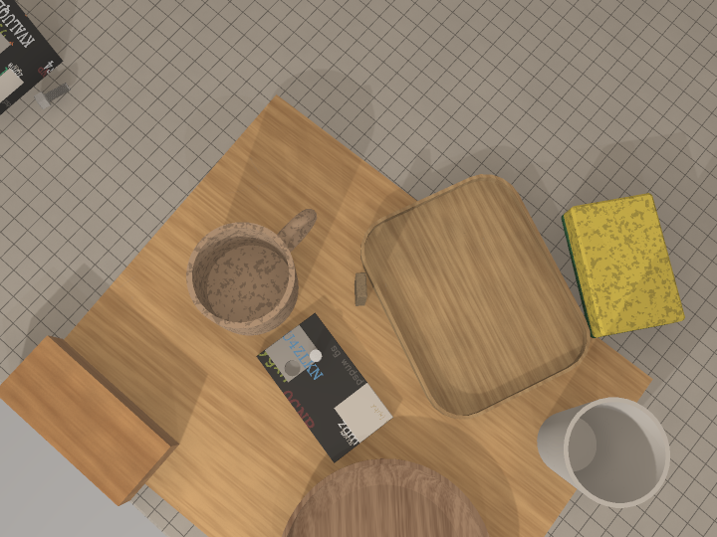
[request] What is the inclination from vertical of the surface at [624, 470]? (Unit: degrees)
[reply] 6
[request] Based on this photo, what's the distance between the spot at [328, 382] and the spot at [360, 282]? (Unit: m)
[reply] 0.09
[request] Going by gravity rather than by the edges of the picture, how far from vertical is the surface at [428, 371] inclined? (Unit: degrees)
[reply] 90
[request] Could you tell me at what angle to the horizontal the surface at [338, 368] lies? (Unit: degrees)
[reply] 0
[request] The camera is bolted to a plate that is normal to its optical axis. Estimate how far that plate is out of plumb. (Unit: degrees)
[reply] 79
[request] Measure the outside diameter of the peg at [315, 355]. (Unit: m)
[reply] 0.01
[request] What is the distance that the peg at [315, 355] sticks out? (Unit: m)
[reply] 0.01
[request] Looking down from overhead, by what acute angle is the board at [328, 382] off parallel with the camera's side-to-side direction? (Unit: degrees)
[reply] 53
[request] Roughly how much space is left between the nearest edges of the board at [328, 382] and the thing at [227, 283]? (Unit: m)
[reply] 0.01
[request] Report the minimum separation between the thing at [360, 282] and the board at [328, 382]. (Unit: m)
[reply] 0.03
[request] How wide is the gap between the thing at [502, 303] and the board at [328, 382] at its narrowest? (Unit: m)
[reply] 0.03
